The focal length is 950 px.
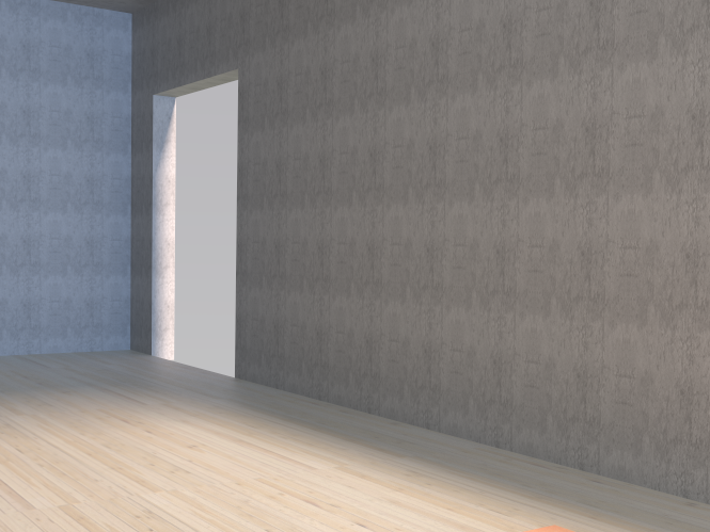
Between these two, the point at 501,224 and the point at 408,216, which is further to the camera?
the point at 408,216

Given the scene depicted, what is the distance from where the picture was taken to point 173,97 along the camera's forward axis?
7598mm

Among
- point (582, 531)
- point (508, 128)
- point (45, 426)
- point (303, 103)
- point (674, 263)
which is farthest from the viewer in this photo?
point (303, 103)

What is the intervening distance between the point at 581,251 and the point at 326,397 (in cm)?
208

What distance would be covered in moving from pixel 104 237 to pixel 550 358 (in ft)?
15.7

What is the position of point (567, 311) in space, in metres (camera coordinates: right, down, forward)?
(0.88, 0.19, 3.91)

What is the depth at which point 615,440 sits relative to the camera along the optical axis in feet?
12.1

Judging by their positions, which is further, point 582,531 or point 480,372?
point 480,372

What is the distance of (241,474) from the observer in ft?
12.0

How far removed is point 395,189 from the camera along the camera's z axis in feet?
16.0

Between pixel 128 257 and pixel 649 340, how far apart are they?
17.3 ft

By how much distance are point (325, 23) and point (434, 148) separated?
1.27 meters

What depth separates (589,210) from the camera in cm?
381

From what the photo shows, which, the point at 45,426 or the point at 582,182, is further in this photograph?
the point at 45,426

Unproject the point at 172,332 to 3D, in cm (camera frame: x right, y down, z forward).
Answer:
(-147, 54, 764)

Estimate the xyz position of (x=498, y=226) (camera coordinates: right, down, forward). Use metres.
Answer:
(0.64, -0.18, 4.25)

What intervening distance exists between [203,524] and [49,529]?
47cm

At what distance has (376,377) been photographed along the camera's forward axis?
5.01 metres

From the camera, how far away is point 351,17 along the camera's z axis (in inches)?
206

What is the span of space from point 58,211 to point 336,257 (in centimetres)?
318

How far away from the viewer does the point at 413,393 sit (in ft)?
15.6

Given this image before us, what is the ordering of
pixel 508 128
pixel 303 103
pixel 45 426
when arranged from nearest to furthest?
pixel 508 128 → pixel 45 426 → pixel 303 103

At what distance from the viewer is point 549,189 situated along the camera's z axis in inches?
157
